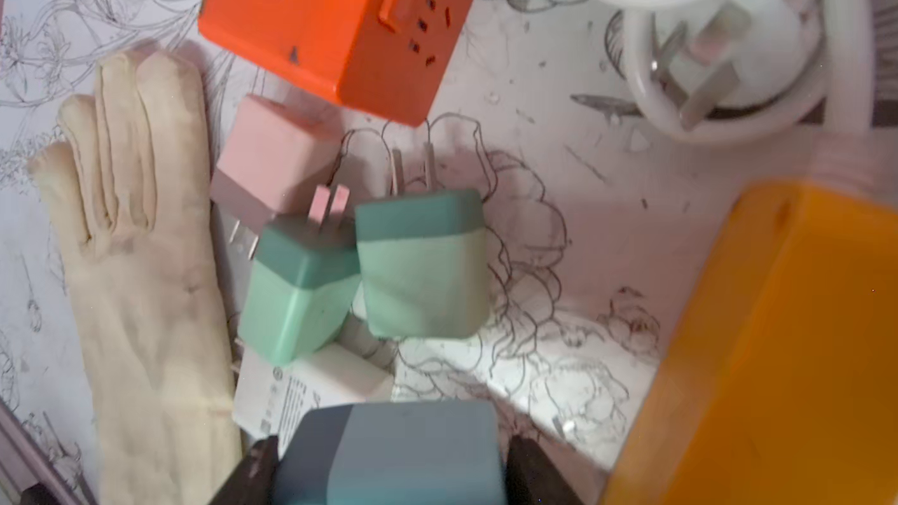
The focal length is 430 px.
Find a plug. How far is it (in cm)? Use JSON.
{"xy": [420, 233], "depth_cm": 14.1}
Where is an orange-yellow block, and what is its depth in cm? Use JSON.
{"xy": [852, 306], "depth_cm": 7.8}
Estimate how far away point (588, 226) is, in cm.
14.1
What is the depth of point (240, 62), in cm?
20.9
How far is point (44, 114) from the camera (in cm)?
29.3
